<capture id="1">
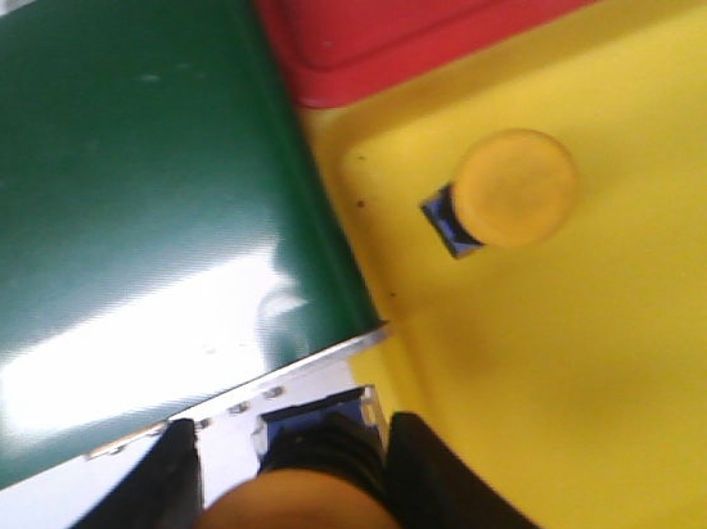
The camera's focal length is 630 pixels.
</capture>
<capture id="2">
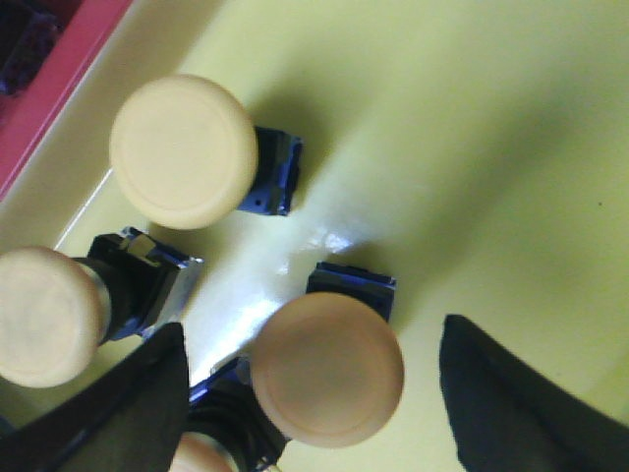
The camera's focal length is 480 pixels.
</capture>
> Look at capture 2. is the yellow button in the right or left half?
left
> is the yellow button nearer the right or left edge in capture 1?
right
